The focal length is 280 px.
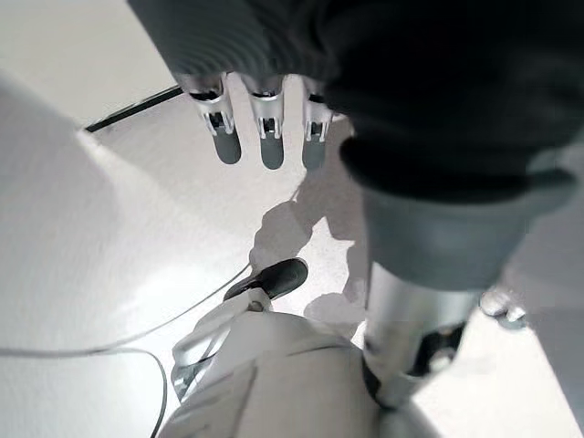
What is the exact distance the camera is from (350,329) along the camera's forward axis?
2.277 feet

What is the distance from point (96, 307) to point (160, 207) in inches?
10.18

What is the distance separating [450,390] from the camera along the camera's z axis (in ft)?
2.279

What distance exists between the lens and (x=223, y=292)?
2.157 feet

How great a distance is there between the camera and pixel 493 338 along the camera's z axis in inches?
27.97

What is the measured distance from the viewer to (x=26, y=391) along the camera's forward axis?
1.924 feet

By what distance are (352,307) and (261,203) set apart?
34.6 cm

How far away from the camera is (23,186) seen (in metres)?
0.623

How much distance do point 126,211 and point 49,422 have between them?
47.2cm

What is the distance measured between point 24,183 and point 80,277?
0.243 m

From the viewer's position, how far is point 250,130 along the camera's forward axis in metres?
0.698

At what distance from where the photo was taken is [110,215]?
0.641 m

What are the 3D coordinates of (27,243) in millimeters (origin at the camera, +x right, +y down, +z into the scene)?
(-565, 10, 612)

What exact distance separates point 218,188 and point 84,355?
1.532ft

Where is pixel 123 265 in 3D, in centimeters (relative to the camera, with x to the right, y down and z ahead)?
(-37.1, 5.9, 63.3)

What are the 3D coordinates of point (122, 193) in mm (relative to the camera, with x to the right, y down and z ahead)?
(-381, -104, 649)

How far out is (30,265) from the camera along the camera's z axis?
1.995 ft

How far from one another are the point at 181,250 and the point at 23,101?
0.483 metres
